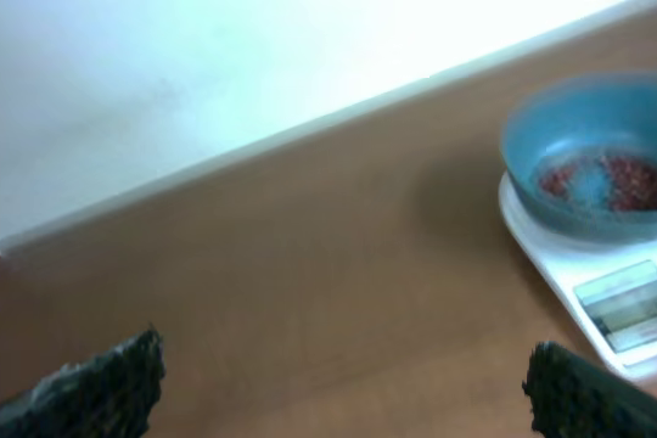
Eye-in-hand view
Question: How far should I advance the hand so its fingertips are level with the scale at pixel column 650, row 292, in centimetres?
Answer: 17.4

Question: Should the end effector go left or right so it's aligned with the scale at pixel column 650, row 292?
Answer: right

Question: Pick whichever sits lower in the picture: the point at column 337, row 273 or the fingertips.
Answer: the fingertips

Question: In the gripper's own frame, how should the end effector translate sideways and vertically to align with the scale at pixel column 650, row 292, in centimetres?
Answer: right: 22.9 / down: 10.9

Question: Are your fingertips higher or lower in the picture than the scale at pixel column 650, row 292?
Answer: lower

